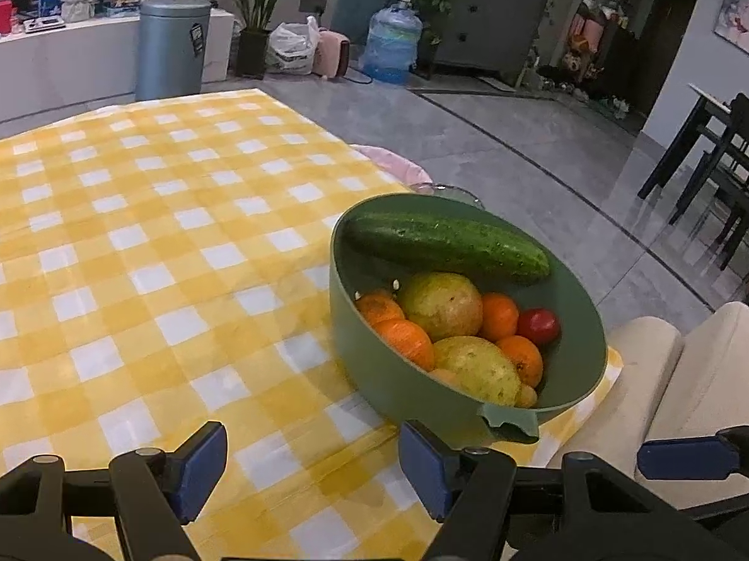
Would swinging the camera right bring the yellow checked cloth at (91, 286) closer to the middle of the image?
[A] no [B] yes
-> [A]
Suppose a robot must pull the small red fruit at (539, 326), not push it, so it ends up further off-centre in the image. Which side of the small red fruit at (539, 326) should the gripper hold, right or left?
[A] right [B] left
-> [A]
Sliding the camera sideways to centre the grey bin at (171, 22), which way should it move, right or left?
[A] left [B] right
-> [A]
